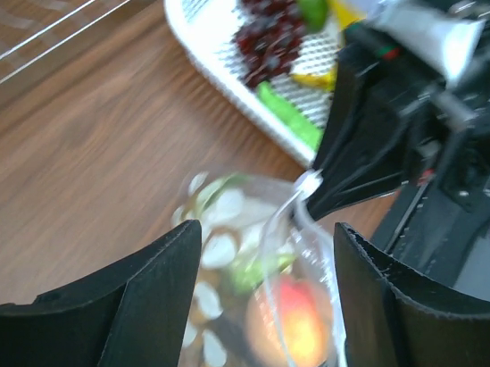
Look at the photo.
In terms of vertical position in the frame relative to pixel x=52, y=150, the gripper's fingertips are further down.
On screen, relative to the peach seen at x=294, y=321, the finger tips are higher.
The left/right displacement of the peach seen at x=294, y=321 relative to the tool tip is 1.4 cm right.
